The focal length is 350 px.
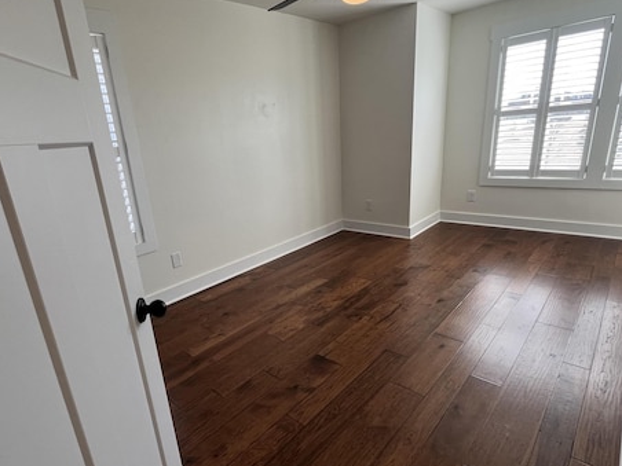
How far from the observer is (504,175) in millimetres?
4354

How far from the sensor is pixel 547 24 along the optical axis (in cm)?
379

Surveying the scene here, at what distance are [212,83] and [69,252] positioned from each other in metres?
2.67

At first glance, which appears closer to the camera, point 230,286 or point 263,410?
point 263,410

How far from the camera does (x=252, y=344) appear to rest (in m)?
2.18

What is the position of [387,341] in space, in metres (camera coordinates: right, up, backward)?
(0.44, -0.67, -2.19)

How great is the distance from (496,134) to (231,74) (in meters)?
3.02

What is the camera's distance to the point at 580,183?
3.96 metres

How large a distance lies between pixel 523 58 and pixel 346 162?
202cm

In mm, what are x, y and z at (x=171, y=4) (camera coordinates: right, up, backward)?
(-1055, 1689, -2524)

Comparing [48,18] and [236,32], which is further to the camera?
[236,32]

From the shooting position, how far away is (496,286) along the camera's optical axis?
115 inches

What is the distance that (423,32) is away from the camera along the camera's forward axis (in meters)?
3.75

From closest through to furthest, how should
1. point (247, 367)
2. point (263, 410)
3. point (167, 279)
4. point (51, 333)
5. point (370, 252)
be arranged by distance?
point (51, 333)
point (263, 410)
point (247, 367)
point (167, 279)
point (370, 252)

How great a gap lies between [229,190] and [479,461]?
2582 mm

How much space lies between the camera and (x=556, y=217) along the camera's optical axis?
13.6 ft

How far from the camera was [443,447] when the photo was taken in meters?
1.48

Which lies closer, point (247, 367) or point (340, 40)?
point (247, 367)

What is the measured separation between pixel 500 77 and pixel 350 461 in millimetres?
4182

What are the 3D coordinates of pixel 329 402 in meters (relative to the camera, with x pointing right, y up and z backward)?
(0.08, -0.83, -1.69)

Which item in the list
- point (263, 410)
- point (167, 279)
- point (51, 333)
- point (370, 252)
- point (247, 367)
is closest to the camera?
point (51, 333)

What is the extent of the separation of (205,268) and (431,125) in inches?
118

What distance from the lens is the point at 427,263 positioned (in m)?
3.46
